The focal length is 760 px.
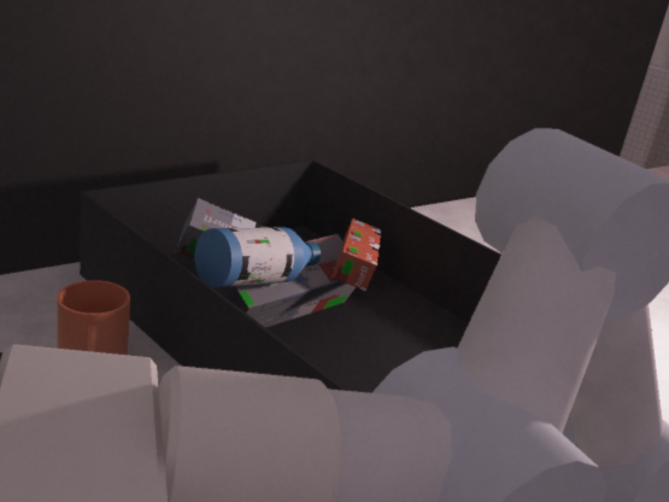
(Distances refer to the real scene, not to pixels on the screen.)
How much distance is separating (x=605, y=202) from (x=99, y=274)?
0.775 metres

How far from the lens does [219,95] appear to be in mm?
1286

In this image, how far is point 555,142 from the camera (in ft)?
1.234

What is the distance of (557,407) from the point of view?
12.26 inches

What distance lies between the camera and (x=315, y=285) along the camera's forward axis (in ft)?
3.149

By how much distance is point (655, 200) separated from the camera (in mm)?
337

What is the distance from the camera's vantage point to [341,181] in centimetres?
119.3

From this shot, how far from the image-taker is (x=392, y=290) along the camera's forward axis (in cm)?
111.6

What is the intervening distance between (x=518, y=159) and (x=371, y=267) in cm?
56.4

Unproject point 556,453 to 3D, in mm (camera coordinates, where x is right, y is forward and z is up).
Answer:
(82, 277, -75)

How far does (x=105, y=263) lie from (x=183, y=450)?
2.474ft

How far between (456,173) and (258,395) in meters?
1.552

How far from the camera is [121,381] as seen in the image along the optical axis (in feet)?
0.944

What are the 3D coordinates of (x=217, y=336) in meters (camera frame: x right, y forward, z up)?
(-0.124, 0.800, -0.090)

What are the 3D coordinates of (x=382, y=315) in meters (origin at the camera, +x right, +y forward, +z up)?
(0.067, 1.042, -0.089)

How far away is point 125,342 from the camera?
2.700ft

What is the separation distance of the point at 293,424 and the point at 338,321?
2.441ft

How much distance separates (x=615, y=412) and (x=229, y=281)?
49.0 cm
